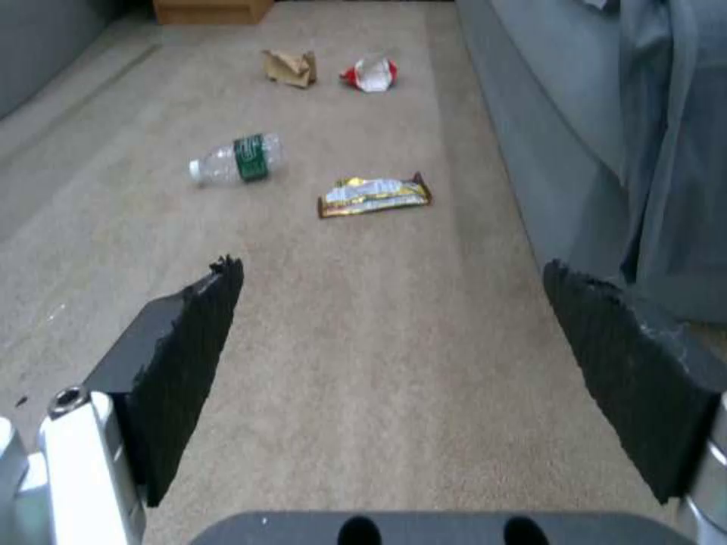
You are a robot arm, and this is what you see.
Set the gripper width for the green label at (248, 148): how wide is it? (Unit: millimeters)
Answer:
about 55 mm
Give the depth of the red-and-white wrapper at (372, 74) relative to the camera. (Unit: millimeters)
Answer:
about 1017 mm
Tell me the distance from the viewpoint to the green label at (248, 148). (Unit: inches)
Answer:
about 27.9 in
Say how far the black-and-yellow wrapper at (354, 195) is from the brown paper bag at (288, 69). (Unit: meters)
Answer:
about 0.519 m
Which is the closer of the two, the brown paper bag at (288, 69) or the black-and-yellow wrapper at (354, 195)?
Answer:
the black-and-yellow wrapper
